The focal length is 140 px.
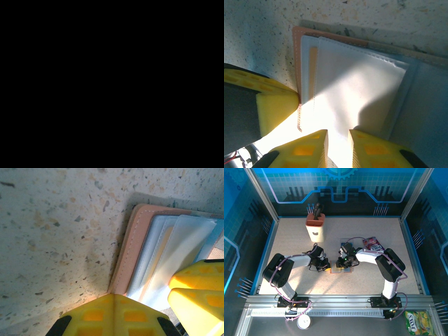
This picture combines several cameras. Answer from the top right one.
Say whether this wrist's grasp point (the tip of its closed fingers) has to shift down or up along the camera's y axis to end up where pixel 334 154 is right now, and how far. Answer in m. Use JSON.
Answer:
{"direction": "down", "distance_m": 0.022}

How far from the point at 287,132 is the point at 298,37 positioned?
0.403ft

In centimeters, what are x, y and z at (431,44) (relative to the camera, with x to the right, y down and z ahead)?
(4.2, -1.8, 6.0)

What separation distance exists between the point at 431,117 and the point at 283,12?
0.122 metres

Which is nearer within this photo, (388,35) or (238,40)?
(388,35)

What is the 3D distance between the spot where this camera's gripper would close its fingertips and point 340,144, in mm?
15

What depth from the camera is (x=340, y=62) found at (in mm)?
80

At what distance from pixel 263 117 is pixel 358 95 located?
0.069 metres

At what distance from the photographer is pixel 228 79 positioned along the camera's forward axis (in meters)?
0.097

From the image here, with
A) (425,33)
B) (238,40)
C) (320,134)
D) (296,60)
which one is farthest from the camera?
(238,40)

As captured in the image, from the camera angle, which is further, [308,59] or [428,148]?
[308,59]

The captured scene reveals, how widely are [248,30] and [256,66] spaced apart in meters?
0.040

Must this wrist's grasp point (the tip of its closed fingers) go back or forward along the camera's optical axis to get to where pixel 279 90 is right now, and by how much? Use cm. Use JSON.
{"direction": "forward", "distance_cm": 1.9}

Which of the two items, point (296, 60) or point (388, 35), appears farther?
point (296, 60)

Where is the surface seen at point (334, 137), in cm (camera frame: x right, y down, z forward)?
(-0.2, 4.0, 10.6)

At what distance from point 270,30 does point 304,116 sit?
85 mm

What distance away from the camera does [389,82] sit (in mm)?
67

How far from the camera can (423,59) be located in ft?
0.200

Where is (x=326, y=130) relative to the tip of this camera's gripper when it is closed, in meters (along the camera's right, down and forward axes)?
(-0.008, -0.006, -0.006)

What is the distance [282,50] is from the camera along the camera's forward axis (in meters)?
0.124

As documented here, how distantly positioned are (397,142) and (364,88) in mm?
36

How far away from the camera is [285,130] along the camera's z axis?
174mm

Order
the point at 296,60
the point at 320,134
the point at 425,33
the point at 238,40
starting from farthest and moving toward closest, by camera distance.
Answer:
the point at 238,40, the point at 296,60, the point at 320,134, the point at 425,33

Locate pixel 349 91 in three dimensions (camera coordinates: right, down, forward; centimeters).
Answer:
(0.8, 0.4, 8.3)

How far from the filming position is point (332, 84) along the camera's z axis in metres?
0.089

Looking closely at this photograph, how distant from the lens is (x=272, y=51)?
5.32 inches

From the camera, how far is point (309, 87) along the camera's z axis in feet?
0.349
